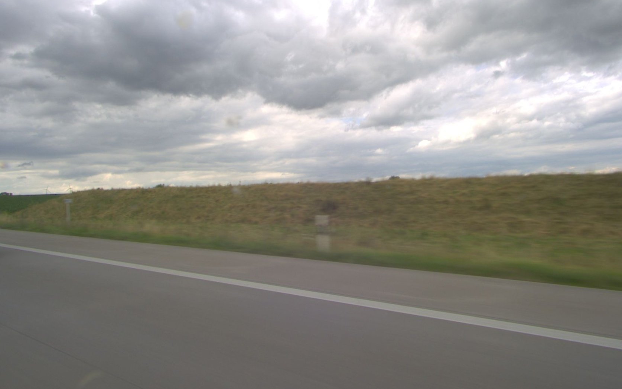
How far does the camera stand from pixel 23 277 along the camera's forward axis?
7.26m

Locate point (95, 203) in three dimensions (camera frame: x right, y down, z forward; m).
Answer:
(-30.76, 1.25, 53.09)

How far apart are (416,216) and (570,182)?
36.7ft

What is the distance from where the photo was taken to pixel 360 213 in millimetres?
30126

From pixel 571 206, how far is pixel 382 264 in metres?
21.6

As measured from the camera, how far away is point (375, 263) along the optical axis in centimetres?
820

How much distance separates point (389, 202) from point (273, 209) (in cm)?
1119

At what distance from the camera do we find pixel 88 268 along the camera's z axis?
814 cm

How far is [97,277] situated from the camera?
7.14 metres

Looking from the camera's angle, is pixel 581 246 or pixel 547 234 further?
pixel 547 234

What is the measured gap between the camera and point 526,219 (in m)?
23.2

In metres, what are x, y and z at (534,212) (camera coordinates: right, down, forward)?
(14.92, 1.14, 23.89)

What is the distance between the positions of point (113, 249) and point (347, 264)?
7468mm

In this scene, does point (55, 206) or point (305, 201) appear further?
point (55, 206)

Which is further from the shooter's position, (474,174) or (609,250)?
(474,174)

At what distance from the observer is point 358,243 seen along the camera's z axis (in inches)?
737

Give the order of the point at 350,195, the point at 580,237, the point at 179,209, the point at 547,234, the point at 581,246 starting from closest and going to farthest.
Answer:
the point at 581,246
the point at 580,237
the point at 547,234
the point at 350,195
the point at 179,209

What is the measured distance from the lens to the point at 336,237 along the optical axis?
21.4 meters

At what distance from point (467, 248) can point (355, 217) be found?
42.6 ft

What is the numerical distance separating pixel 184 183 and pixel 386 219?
107 ft

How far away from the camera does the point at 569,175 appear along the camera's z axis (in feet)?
87.6

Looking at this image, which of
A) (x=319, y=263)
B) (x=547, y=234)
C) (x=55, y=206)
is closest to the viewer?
(x=319, y=263)

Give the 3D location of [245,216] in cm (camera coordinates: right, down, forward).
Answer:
(-615, 203, 3449)
